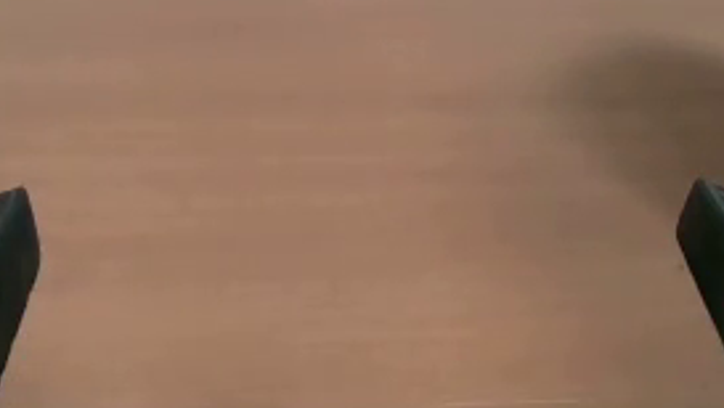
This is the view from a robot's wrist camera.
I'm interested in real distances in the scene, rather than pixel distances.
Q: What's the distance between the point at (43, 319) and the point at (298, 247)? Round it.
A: 0.13m
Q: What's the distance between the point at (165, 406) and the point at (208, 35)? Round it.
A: 0.33m
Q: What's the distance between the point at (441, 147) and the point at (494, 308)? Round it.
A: 0.13m
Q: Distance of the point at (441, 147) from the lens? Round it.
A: 0.51m
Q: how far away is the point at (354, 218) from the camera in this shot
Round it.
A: 0.45m
